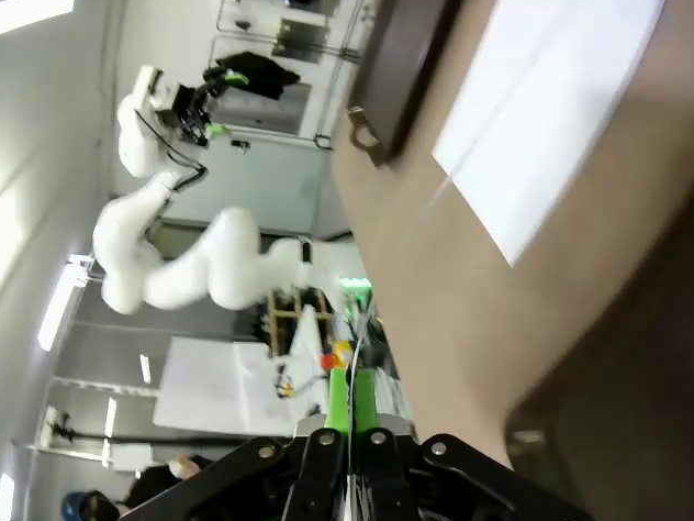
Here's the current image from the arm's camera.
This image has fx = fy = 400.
> The flat sheet at [545, 118] nearer to the lens than point [325, 201]?
Options: Yes | No
Yes
> How far is it from point [443, 344] over to the flat sheet at [545, 118]?
Options: 0.26 m | 0.43 m
0.26 m
> Need depth of point [443, 344] from the camera.
Options: 0.24 m | 0.42 m
0.42 m
> What's the distance from my viewpoint to point [469, 465]?
Options: 0.18 m | 0.09 m
0.09 m
